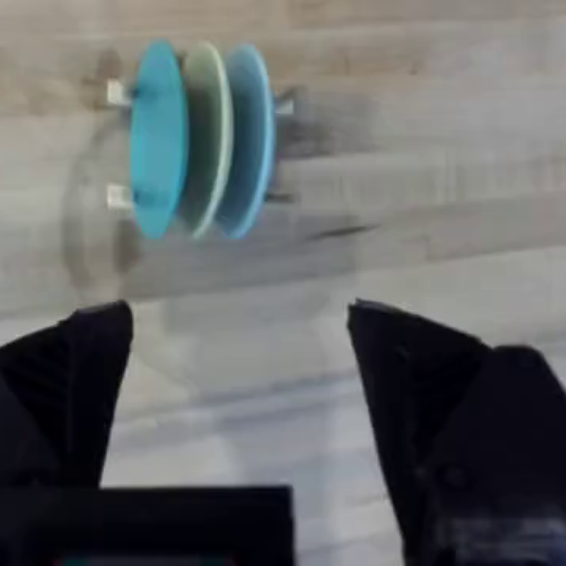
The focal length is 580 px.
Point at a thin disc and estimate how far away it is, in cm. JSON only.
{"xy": [206, 85], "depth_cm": 31.3}
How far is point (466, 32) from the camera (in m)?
0.435
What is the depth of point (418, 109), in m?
0.436
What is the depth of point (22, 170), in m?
0.386
